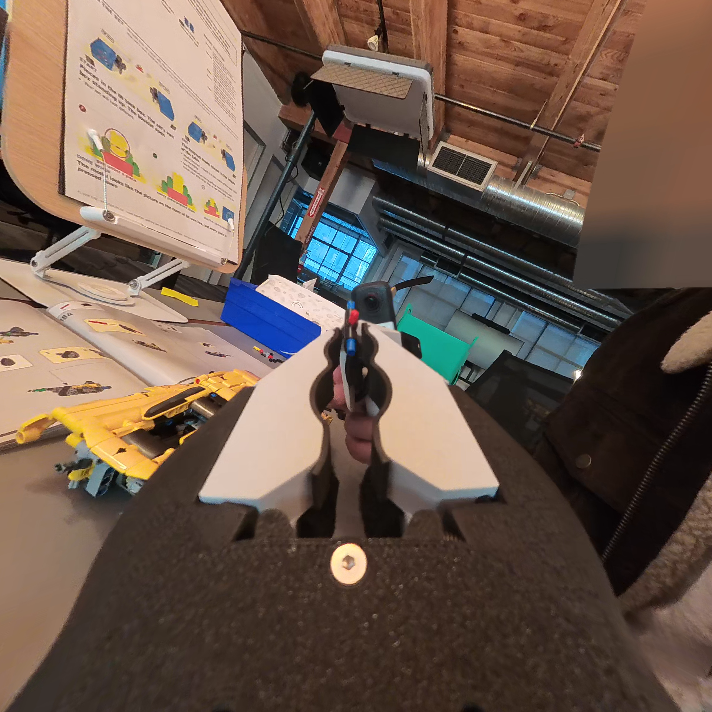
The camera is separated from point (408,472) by 68 mm.
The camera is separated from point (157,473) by 68 mm.
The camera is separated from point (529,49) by 2523 mm.
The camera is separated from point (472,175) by 3255 mm.
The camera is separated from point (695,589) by 177 mm.
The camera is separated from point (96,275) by 2438 mm.
